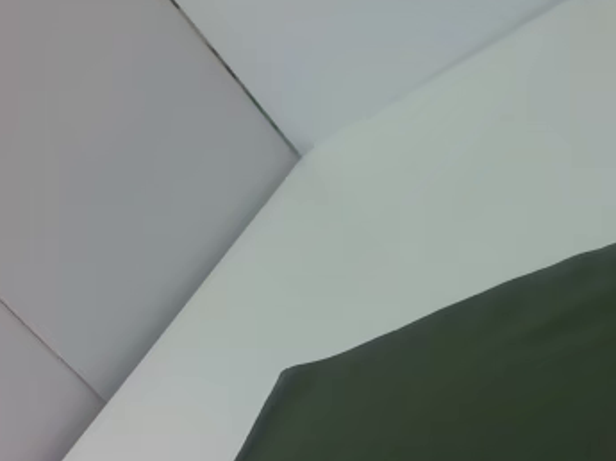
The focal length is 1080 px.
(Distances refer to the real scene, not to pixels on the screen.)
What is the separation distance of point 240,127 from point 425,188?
1.413 feet

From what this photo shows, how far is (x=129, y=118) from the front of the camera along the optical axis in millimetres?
1153

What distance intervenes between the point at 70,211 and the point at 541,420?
698mm

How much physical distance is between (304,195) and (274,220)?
0.042 metres

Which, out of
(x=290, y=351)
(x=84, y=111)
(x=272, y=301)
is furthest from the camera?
(x=84, y=111)

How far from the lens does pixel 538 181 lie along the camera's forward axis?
70.3 centimetres

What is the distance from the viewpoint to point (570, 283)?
1.807 ft

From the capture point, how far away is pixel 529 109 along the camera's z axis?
84.4cm

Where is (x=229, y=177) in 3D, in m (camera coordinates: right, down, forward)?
(-0.087, -0.058, 1.223)

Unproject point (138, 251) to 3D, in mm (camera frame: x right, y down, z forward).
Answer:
(-169, 21, 1110)

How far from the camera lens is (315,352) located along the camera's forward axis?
74.2 cm

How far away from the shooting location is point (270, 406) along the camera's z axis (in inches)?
27.96

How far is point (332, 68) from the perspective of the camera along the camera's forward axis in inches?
47.15

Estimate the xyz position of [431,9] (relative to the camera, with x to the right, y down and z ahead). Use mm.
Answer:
(123, -220, 1088)

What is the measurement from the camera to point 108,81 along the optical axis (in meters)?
1.150

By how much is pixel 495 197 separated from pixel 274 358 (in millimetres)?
201

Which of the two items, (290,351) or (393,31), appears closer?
(290,351)

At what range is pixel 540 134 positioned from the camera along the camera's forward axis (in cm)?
77.6

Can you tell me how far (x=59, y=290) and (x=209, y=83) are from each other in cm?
32.6

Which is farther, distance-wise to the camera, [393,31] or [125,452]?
[393,31]

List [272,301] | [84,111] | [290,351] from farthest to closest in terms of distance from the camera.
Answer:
[84,111] → [272,301] → [290,351]

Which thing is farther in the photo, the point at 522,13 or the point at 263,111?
the point at 263,111

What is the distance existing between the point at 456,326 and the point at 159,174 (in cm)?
61.0
